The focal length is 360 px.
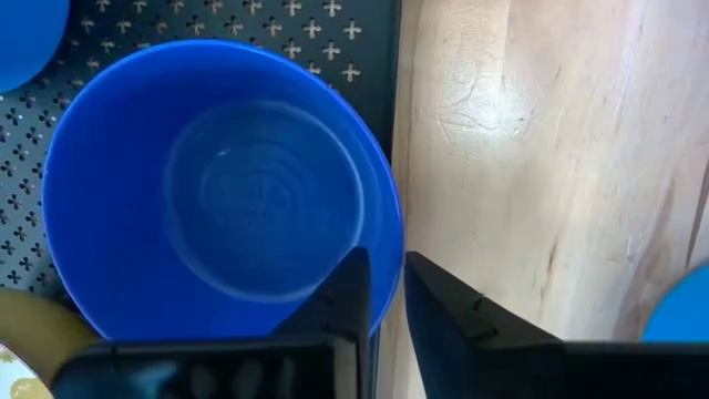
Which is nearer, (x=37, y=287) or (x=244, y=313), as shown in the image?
(x=244, y=313)

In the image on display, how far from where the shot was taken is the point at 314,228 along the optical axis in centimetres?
15.8

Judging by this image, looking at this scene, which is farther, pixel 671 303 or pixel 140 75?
pixel 671 303

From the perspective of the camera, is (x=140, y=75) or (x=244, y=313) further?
(x=244, y=313)

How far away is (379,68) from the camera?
142 millimetres

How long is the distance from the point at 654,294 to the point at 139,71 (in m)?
0.216

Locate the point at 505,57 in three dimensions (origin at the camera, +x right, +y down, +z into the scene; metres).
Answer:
(0.058, -0.057, 0.139)

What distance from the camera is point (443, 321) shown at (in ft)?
0.232

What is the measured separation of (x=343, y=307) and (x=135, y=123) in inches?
4.17

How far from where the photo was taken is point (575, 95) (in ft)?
0.457

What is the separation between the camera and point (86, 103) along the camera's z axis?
0.106 metres

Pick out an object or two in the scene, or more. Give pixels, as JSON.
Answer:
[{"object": "perforated black mesh tray", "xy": [277, 22]}]

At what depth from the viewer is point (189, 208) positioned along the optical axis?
6.26 inches

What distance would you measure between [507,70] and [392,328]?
124 millimetres

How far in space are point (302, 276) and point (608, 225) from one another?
0.134 meters

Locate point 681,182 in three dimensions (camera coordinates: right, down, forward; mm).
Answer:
(131, -8, 143)

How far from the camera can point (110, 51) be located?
151 millimetres

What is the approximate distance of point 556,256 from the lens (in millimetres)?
156
